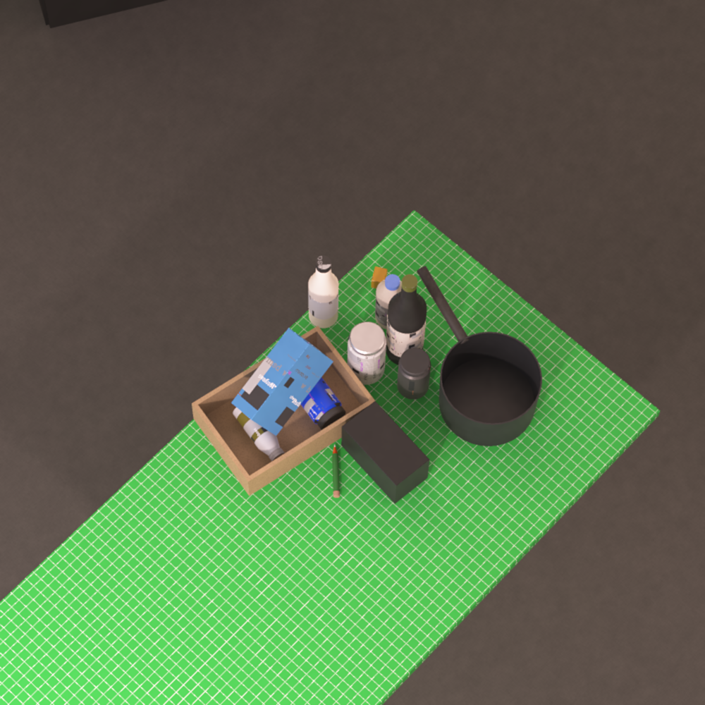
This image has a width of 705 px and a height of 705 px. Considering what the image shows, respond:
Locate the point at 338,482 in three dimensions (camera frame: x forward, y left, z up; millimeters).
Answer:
(4327, 28, -255)

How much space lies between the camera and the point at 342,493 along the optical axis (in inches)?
170.48

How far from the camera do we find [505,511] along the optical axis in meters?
4.318

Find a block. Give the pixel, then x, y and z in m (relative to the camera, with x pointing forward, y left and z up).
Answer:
(378, 276), at (4.498, -0.054, 0.154)

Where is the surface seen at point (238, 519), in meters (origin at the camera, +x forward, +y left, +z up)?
(4.304, 0.222, -0.325)

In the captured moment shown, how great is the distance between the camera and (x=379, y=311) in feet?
14.542

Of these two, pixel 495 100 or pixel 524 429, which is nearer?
pixel 524 429

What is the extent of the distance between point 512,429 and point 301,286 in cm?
134.7

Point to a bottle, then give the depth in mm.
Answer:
[259, 436], 4331 mm

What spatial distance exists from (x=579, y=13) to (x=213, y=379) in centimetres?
144.1

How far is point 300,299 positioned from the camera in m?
5.539

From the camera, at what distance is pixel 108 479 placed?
5.325 meters

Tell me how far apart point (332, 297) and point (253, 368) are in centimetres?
21.0

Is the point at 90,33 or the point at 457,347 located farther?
the point at 90,33

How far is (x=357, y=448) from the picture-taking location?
428.8 cm

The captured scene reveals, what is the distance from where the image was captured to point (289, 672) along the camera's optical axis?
4.174 metres

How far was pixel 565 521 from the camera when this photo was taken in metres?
5.295

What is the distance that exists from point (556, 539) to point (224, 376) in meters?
0.909
